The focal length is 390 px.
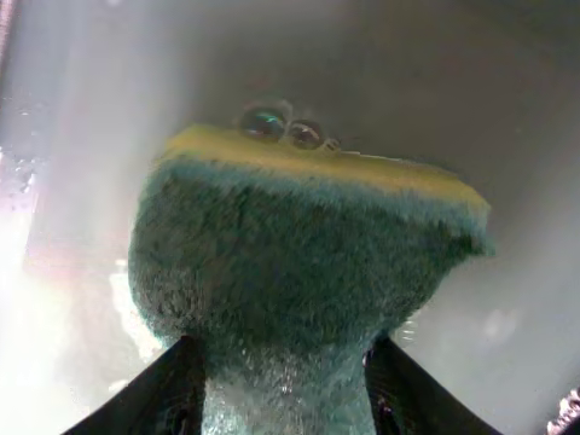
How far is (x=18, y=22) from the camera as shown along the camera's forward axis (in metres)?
0.079

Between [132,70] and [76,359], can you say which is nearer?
[132,70]

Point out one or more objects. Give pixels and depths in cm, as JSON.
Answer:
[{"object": "sponge", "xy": [307, 266], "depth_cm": 7.5}]

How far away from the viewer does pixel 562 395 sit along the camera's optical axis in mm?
112

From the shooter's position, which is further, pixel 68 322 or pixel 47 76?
pixel 68 322

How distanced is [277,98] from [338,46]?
16 mm

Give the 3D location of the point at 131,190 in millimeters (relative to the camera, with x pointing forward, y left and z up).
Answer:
(92, 38, 6)

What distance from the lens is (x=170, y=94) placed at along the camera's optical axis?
0.277 feet

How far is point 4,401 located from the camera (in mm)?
115

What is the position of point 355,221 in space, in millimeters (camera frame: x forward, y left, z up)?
(72, -12, -1)

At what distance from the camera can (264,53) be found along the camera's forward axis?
8.2 cm

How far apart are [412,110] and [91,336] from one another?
101mm

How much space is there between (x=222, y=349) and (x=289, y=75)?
6.1 centimetres

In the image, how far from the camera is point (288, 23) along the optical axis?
79 millimetres

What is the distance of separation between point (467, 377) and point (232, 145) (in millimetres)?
91

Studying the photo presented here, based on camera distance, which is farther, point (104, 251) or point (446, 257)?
point (104, 251)

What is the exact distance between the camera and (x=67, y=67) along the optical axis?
82 mm

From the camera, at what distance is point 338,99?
0.085m
